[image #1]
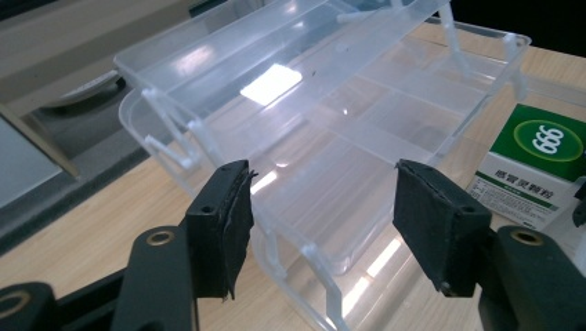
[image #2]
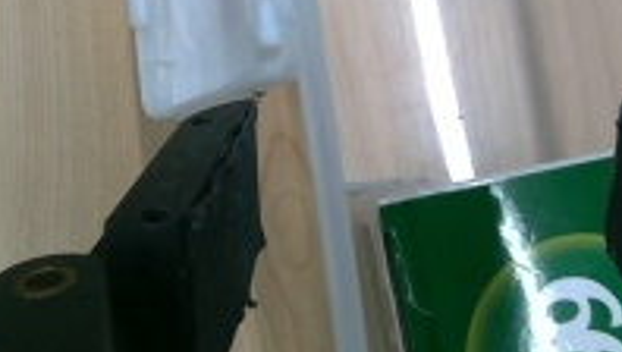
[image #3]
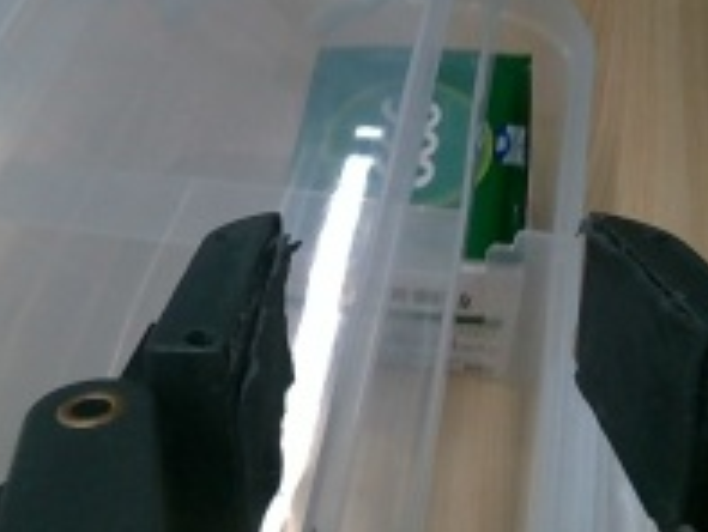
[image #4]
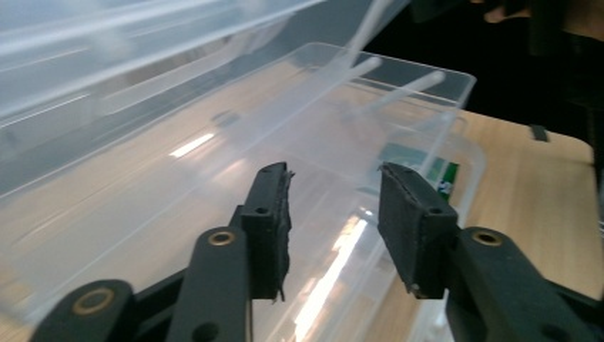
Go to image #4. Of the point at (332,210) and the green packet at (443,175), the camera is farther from the point at (332,210).
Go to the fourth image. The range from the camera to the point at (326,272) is 0.30 m.
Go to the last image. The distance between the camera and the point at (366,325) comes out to 0.26 m.
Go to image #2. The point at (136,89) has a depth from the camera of 0.23 m.
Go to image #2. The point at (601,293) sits 0.15 m from the camera.
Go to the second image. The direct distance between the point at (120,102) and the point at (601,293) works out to 0.16 m.
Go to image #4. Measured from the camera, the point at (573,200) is 0.37 m away.
